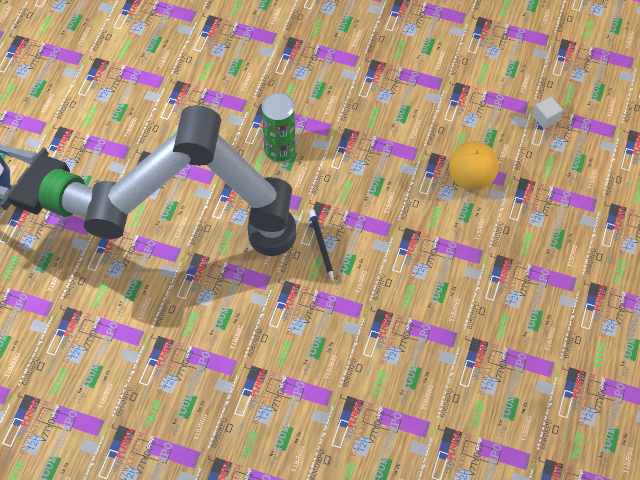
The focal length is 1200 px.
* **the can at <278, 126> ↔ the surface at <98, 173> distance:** 1.1 ft
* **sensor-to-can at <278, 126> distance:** 6.4 ft
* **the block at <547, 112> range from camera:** 6.7 ft
